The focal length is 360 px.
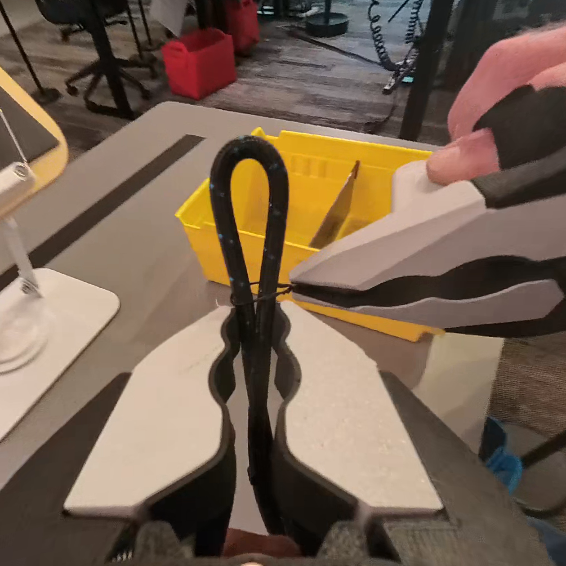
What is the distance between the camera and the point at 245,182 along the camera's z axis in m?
0.520

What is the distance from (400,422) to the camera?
3.03 inches

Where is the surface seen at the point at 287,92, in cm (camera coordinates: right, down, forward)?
(0.3, -125.2, 272.3)

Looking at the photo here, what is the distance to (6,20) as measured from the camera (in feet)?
8.391

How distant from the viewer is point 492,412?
3.483 ft

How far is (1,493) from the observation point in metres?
0.056

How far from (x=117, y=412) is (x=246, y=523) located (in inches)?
10.26

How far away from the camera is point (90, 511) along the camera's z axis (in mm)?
54

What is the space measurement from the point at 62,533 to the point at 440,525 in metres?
0.062

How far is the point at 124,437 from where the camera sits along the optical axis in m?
0.069

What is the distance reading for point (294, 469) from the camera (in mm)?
64

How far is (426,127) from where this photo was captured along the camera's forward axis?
2.300 meters

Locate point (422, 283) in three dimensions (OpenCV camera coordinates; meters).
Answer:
(0.051, 0.002, 0.141)

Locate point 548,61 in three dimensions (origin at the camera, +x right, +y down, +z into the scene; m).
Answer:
(0.096, -0.078, 0.157)

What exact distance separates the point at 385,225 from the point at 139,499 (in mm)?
107
